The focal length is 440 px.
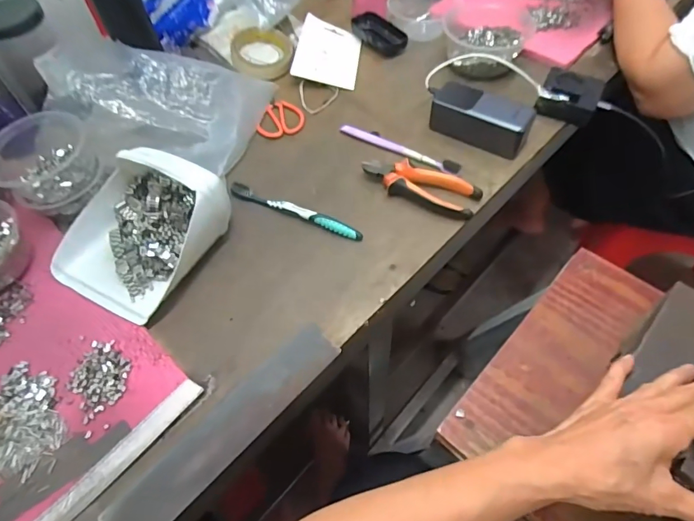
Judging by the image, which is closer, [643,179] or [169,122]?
[169,122]

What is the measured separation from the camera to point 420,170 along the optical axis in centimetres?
55.0

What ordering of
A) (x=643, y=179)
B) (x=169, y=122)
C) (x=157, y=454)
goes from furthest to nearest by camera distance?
(x=643, y=179)
(x=169, y=122)
(x=157, y=454)

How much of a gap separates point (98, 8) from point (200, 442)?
1.937 ft

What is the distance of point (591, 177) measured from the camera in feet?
3.103

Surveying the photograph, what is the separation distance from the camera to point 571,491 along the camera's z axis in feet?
0.966

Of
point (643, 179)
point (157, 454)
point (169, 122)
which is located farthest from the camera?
point (643, 179)

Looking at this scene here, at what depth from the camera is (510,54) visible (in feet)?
2.205

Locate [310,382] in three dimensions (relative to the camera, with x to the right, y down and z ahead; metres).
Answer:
(-0.036, 0.120, 0.434)

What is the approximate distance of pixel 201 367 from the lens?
442 millimetres

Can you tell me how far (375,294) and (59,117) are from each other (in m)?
0.444

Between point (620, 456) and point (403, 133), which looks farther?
point (403, 133)

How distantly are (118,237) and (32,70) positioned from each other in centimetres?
31.5

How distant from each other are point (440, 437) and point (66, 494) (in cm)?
34.1

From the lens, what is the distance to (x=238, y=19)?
746mm

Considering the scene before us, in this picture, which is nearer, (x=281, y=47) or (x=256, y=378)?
(x=256, y=378)

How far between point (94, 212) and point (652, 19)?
830 millimetres

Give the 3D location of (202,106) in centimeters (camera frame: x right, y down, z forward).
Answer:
(-20.3, -21.7, 61.8)

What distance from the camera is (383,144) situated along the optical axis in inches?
23.80

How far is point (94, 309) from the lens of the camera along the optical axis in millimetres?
472

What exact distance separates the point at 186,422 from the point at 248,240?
0.705 ft

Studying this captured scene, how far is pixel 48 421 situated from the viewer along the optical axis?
1.341 feet

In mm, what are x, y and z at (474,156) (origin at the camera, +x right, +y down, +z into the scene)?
(171, -140, 592)
